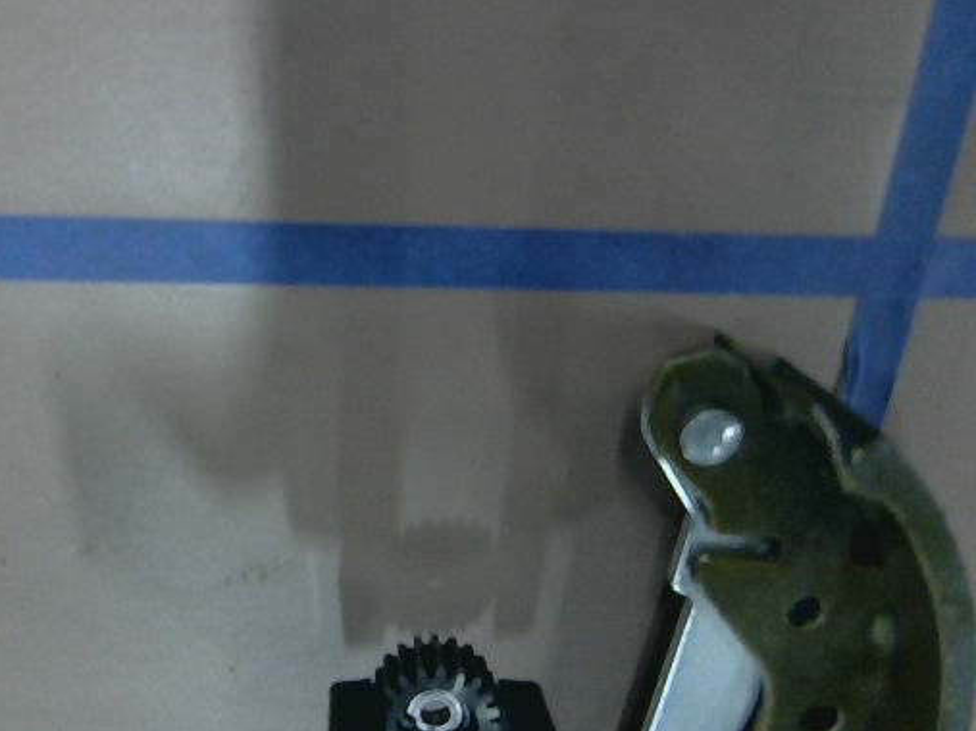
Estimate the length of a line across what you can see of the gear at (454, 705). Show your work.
Actual size: about 1.8 cm
Opposite edges: (387, 713), (494, 701)
Apparent size = sqrt((494 - 387)^2 + (713 - 701)^2) = 108 px
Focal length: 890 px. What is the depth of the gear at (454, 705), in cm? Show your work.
Distance from the camera = focal length * actual size / apparent size = 890 * 1.8 / 108 = 14.8 cm
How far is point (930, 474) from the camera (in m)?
0.162
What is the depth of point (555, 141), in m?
0.132
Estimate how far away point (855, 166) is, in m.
0.137
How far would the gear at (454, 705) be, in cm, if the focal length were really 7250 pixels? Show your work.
Distance from the camera = focal length * actual size / apparent size = 7250 * 1.8 / 108 = 120.8 cm
